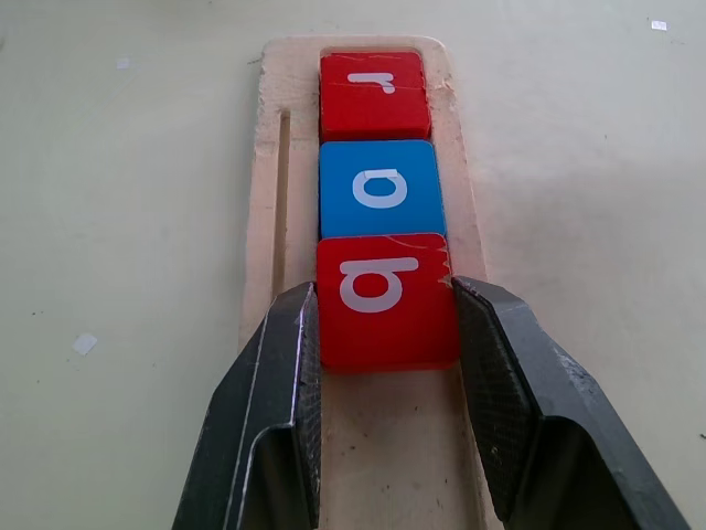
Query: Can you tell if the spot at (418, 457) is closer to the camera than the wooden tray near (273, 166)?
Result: Yes.
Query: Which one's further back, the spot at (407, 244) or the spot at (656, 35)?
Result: The spot at (656, 35).
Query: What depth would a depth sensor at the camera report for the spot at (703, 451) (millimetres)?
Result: Roughly 96 mm.
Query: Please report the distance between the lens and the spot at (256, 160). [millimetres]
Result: Roughly 122 mm.
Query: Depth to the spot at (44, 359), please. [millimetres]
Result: Roughly 104 mm.
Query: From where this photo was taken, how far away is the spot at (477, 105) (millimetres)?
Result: Roughly 138 mm.
